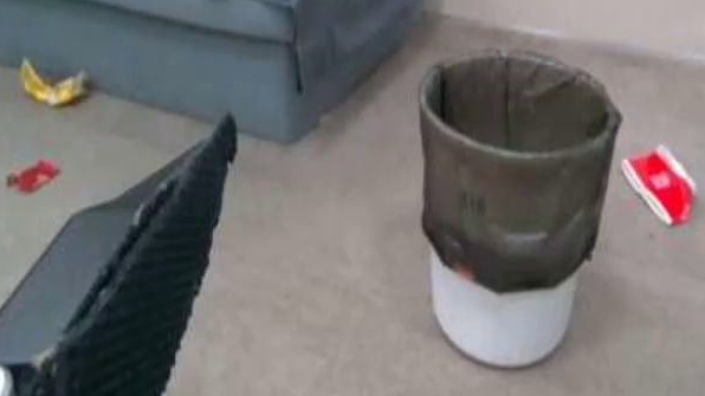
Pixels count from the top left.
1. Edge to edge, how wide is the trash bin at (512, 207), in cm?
Best guess: 22.9 cm.
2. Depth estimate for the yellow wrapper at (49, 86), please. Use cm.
Roughly 135.5 cm.
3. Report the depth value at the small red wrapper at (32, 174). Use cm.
It's 109.2 cm away.
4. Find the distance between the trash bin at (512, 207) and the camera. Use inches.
The trash bin at (512, 207) sits about 27.9 in away.
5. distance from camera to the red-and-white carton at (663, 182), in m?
Estimated at 1.127 m.
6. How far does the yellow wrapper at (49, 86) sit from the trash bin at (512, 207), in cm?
Straight line: 118.2 cm.
